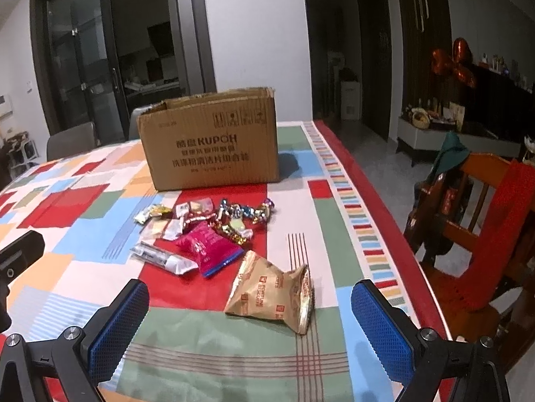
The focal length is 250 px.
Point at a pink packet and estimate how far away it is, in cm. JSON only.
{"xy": [210, 248], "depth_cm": 27.6}
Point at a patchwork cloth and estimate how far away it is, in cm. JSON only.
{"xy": [231, 372], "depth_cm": 17.2}
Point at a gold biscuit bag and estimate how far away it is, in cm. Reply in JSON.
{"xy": [273, 294], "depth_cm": 20.0}
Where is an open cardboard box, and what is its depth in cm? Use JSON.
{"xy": [212, 142], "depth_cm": 38.5}
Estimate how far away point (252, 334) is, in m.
0.202
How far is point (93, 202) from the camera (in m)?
0.455
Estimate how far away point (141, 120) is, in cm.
36.6
